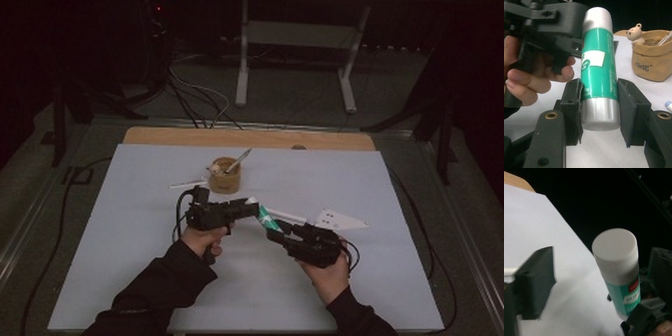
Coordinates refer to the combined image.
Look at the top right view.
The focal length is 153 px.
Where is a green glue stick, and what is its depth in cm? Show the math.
Location: (598, 66)
Edge pixels: (581, 70), (614, 68)
Size in pixels = sqrt((614 - 581)**2 + (70 - 68)**2) = 33 px
True size ~ 2.0 cm
Distance from the camera = focal length * true size / size in pixels = 153 * 2.0 / 33 = 9.3 cm
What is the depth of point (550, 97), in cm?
36.4
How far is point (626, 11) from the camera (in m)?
1.387
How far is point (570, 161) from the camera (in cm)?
21.4
